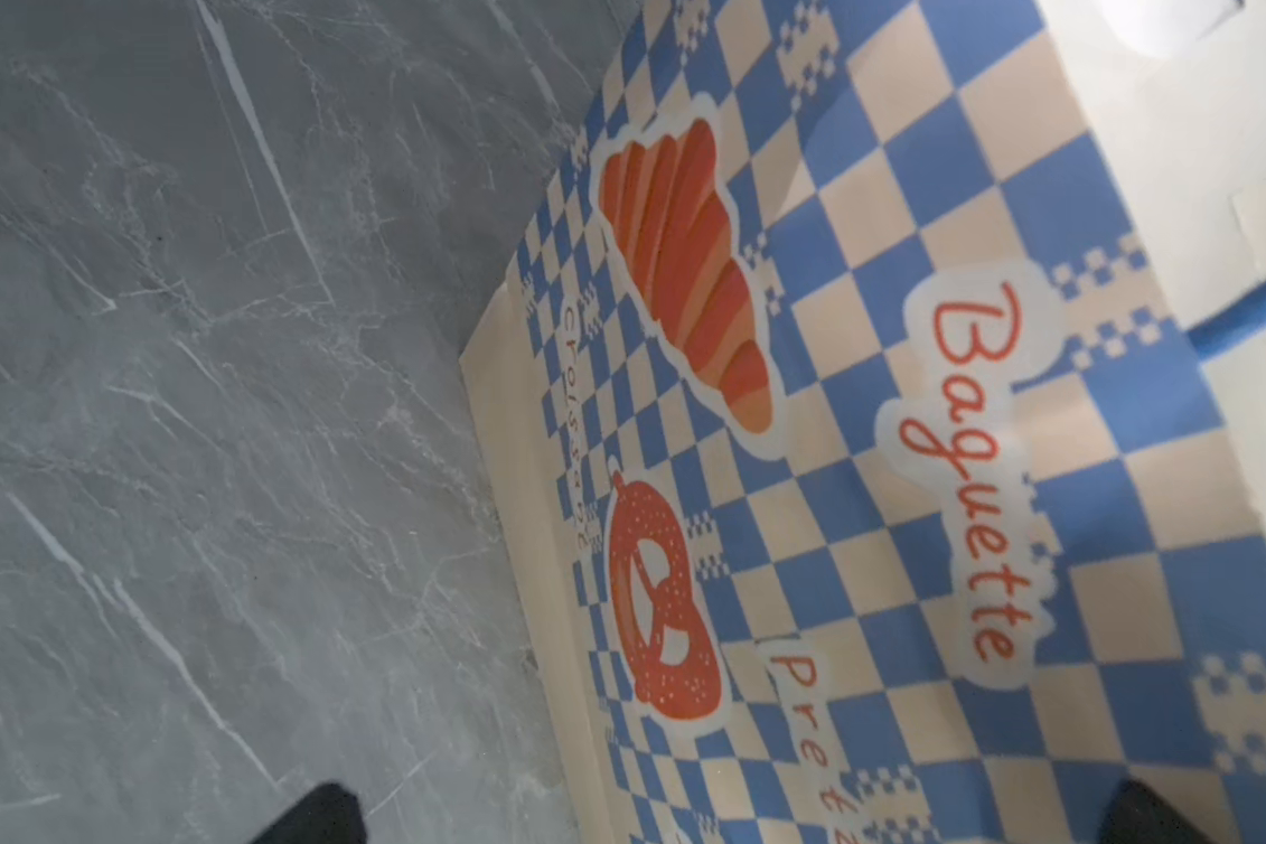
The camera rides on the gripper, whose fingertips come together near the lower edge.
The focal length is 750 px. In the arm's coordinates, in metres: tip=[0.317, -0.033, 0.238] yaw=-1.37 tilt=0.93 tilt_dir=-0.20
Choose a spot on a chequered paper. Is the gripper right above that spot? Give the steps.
Chequered paper: at (842, 10)
Going straight down, the gripper lands at: (453, 752)
Gap right in the picture: about 0.002 m
Gap up in the picture: about 0.098 m
Picture right, in the arm's axes = (cos(yaw), sin(yaw)) = (cos(-1.37), sin(-1.37)) = (0.199, -0.980)
Picture up, in the arm's axes = (-sin(yaw), cos(yaw)) = (0.980, 0.199)
Move = gap right * picture right + gap up * picture up = 0.002 * (0.199, -0.980) + 0.098 * (0.980, 0.199) = (0.096, 0.018) m
Goal = tip + move = (0.317, -0.033) + (0.096, 0.018) = (0.413, -0.015) m
Length of the move = sqrt(0.096^2 + 0.018^2) = 0.098 m
Lined up (within 0.02 m)? 0.098 >= 0.02, so no
